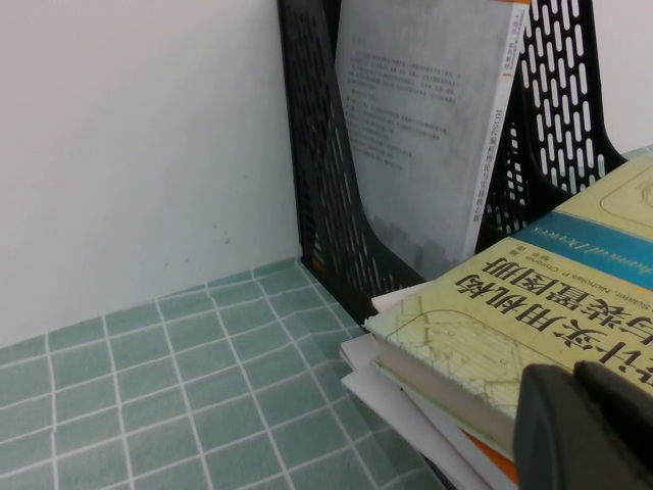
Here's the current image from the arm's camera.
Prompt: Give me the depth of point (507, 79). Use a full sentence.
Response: Looking through the camera, point (507, 79) is about 393 millimetres away.

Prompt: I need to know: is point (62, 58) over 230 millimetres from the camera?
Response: yep

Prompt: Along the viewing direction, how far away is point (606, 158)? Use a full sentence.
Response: Point (606, 158) sits 528 millimetres from the camera.

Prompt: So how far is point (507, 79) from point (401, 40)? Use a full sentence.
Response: As the crow flies, point (507, 79) to point (401, 40) is 96 millimetres.

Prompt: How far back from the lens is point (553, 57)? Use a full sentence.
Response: The estimated depth of point (553, 57) from the camera is 552 millimetres.

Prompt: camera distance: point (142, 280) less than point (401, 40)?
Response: nope

